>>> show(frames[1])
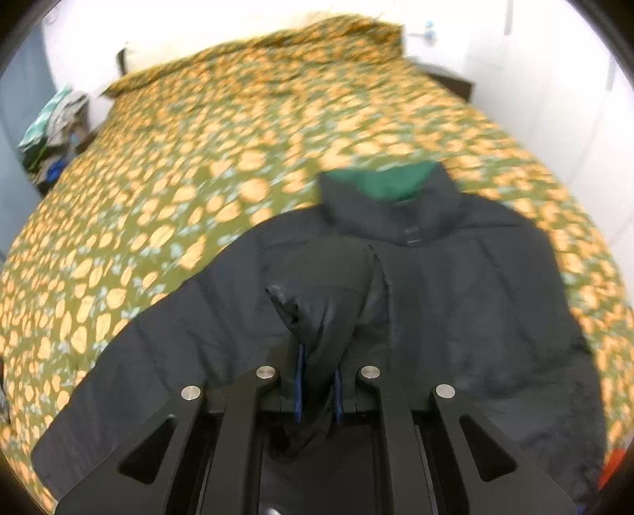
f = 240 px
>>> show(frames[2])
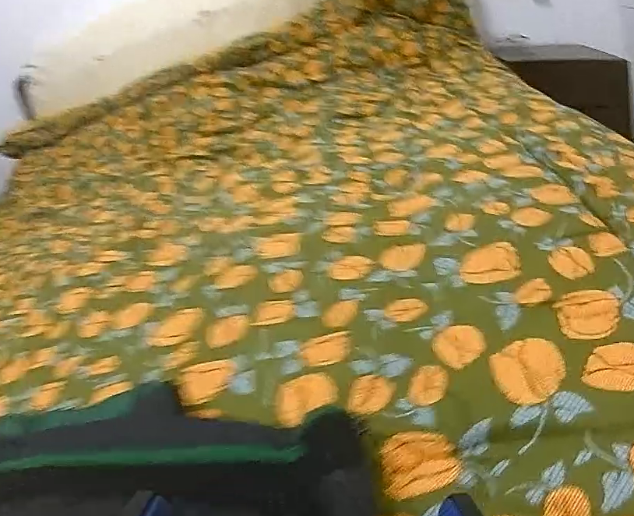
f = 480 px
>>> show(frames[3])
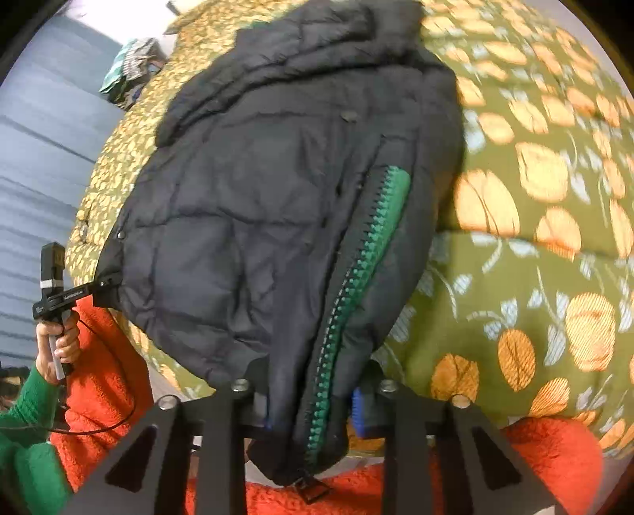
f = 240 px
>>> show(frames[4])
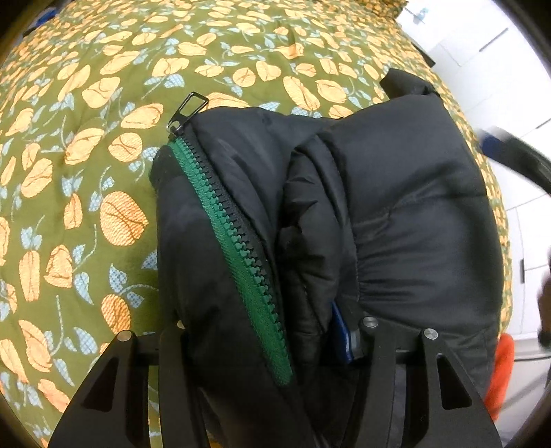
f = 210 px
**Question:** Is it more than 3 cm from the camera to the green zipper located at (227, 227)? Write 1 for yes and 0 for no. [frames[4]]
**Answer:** 1

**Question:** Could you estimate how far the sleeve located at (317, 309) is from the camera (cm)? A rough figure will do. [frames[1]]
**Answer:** Roughly 8 cm

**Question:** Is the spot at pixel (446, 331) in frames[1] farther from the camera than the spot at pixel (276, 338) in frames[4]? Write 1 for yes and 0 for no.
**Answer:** 1

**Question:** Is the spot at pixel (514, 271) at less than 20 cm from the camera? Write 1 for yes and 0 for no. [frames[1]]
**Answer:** 0

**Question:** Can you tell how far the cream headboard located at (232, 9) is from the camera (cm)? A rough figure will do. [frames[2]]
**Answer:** Roughly 139 cm

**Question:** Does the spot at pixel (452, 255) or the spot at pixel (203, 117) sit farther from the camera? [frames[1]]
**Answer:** The spot at pixel (203, 117)

